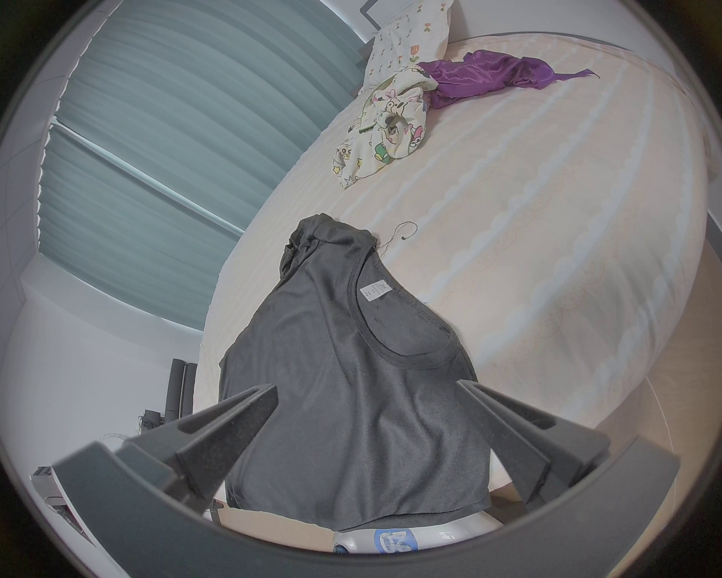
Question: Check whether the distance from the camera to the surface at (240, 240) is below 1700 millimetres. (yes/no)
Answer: yes

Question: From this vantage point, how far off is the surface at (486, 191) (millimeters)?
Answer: about 181 millimetres

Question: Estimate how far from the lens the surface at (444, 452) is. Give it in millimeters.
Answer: about 115 millimetres

